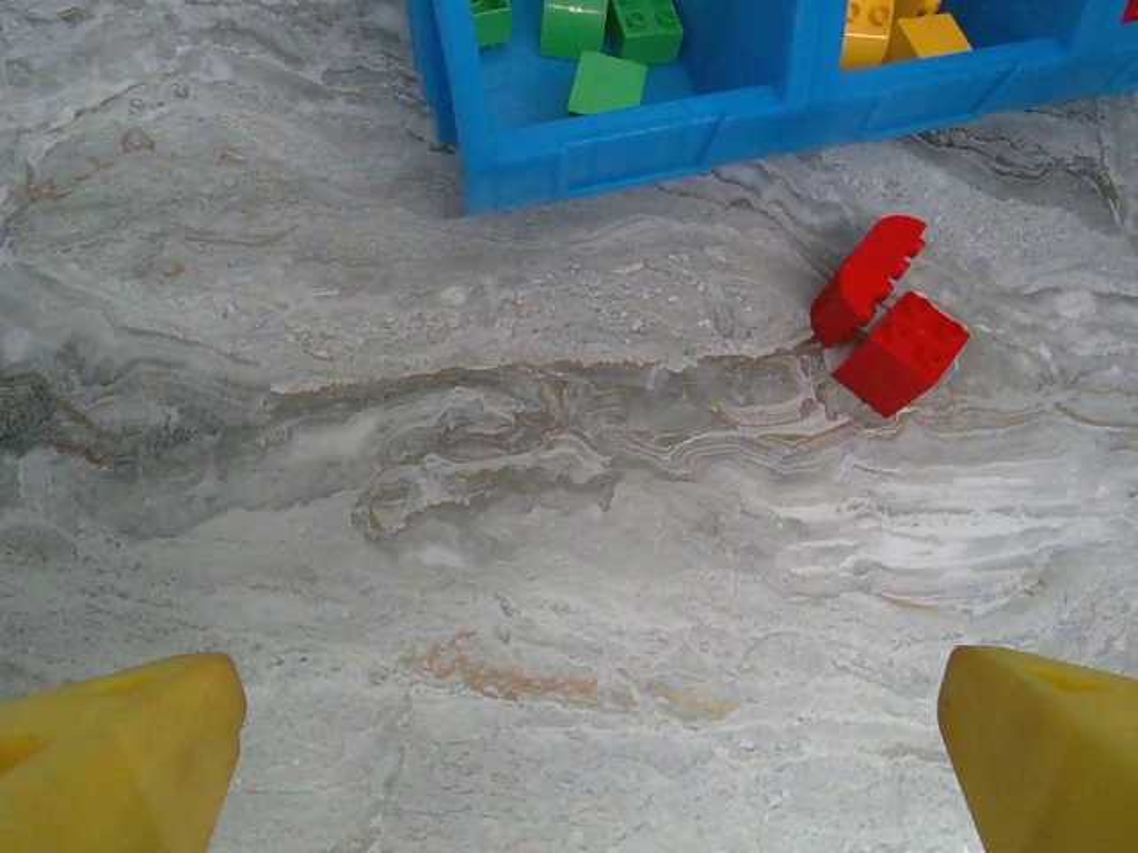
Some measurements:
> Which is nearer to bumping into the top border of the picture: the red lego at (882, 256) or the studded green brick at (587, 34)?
the studded green brick
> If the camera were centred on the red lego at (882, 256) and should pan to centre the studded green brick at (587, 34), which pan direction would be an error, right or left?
right
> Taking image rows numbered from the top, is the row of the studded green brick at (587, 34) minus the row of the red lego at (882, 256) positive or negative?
negative
